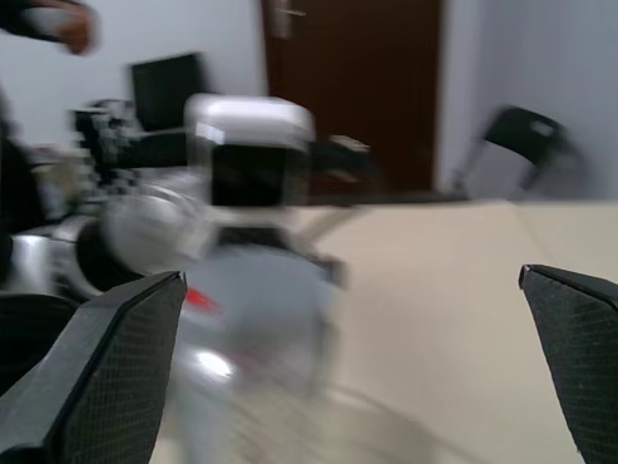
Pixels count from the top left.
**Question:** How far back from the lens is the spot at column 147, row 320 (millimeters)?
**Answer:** 81 mm

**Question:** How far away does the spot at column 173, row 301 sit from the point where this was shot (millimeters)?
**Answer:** 96 mm

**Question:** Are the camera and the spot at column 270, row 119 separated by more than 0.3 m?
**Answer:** no

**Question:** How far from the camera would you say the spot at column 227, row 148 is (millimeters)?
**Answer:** 197 mm

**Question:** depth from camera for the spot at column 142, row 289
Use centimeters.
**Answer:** 8.4 cm

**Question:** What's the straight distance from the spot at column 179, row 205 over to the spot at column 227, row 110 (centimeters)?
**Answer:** 13.3 cm

